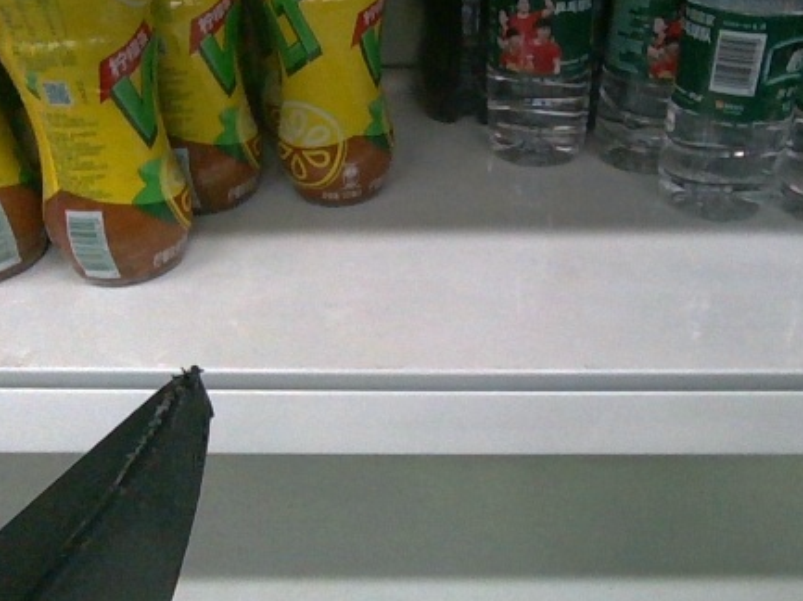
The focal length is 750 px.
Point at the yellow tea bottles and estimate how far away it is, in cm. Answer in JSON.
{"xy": [95, 52], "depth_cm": 30.2}
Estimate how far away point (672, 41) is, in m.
0.424
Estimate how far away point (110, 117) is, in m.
0.320
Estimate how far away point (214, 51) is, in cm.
38.2
